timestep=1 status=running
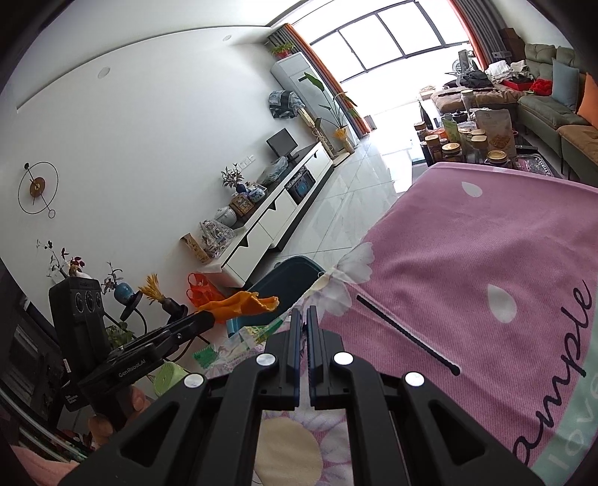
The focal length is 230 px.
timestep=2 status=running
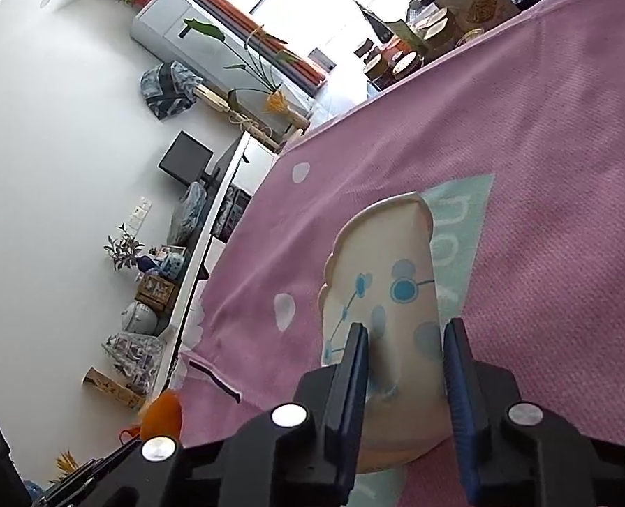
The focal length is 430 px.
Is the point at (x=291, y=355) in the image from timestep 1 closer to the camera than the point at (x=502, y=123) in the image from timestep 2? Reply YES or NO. YES
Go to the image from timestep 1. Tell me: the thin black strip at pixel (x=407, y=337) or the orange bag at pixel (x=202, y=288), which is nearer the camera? the thin black strip
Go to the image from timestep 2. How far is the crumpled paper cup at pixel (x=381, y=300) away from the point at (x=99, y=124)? 2.82 metres
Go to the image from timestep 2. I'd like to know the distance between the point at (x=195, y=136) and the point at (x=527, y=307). 3.13 metres
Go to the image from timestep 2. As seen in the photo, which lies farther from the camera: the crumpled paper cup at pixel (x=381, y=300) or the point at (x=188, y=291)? the point at (x=188, y=291)
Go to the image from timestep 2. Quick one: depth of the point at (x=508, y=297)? 0.13 metres
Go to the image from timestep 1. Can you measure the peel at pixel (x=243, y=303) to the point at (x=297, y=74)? 3.23 metres
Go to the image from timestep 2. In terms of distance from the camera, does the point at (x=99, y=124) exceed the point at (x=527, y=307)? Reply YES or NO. YES
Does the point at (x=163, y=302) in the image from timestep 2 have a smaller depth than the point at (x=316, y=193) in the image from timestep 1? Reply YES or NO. YES
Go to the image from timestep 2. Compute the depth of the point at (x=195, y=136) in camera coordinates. 2.98 metres
